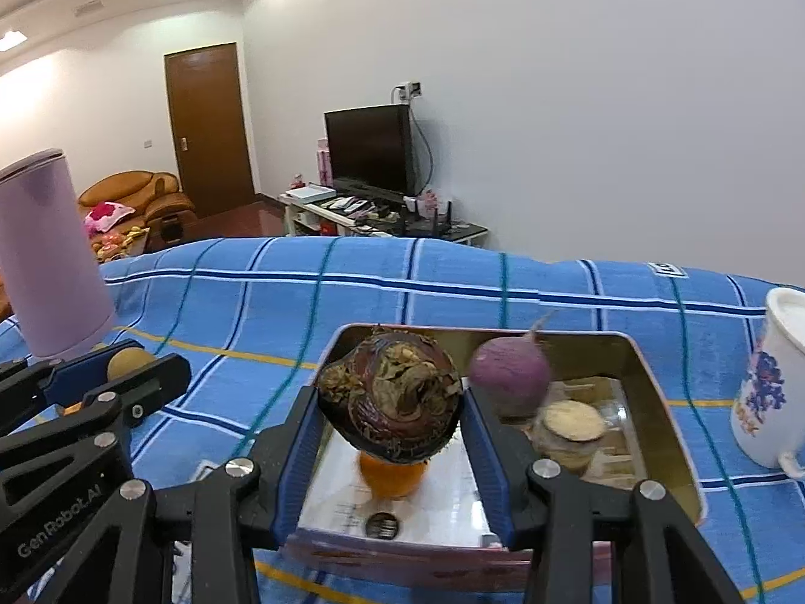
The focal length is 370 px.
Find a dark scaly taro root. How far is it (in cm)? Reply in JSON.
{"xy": [393, 395], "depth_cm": 10.4}
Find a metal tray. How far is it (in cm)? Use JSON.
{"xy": [602, 365], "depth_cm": 22.8}
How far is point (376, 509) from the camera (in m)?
0.173
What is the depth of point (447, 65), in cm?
138.2
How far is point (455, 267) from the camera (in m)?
0.298
